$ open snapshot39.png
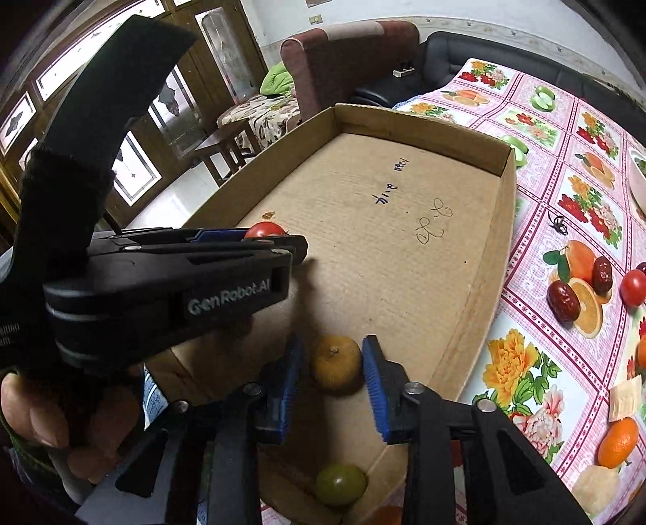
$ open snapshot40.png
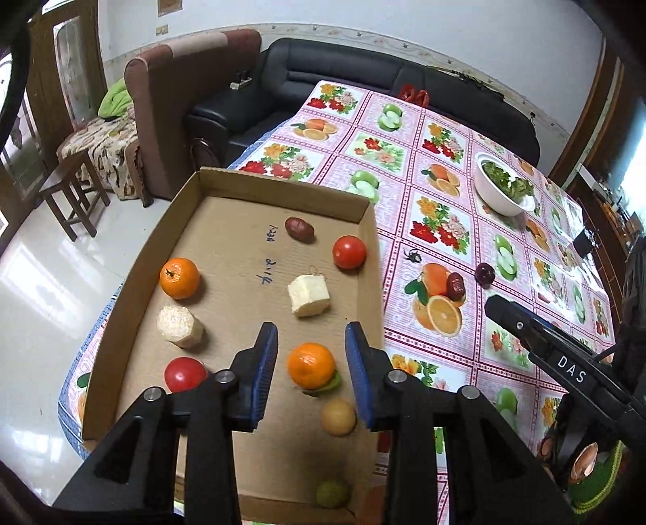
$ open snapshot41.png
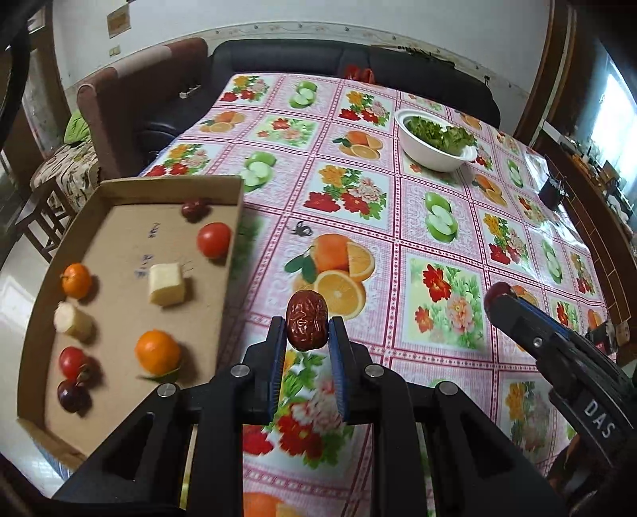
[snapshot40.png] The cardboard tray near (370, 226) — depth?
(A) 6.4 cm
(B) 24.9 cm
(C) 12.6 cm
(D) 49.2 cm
B
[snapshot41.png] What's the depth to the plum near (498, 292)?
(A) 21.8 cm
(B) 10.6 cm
B
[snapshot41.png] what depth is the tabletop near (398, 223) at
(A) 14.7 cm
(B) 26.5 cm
B
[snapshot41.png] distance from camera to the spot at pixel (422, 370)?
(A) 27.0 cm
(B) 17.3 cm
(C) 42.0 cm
B
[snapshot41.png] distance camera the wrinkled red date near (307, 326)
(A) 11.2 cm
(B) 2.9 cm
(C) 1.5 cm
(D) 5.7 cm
A
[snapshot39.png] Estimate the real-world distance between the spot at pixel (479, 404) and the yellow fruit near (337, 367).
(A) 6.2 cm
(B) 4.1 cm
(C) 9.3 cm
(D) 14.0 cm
A
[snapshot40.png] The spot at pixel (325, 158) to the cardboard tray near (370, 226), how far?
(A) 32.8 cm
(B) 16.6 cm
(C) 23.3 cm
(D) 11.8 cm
B
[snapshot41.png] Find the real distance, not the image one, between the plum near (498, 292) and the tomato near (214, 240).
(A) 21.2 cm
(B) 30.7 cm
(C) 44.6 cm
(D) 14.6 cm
A
